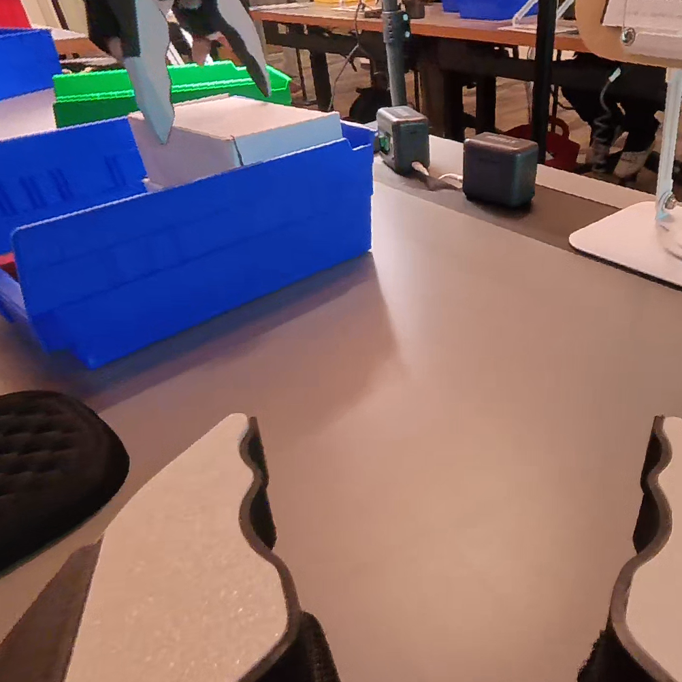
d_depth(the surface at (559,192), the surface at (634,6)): 191 mm.
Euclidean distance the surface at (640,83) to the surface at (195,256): 1713 mm.
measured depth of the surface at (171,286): 439 mm.
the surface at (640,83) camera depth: 1648 mm.
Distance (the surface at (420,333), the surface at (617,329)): 150 mm.
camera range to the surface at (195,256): 441 mm.
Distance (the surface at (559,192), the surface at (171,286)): 447 mm.
